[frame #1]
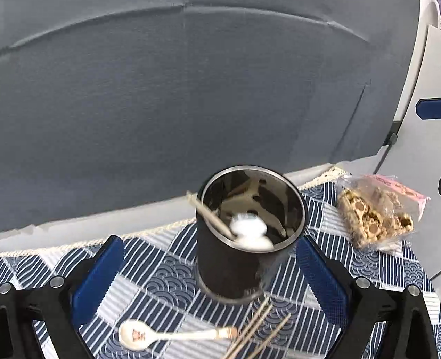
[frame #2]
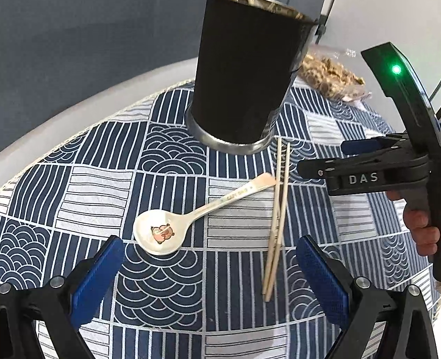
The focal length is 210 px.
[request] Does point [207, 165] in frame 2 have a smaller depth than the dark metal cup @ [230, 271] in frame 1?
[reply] no
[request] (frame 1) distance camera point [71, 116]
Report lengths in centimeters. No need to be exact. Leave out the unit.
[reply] 21
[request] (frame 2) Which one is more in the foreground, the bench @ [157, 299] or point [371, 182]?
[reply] point [371, 182]
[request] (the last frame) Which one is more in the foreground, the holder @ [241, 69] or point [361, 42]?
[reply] holder @ [241, 69]
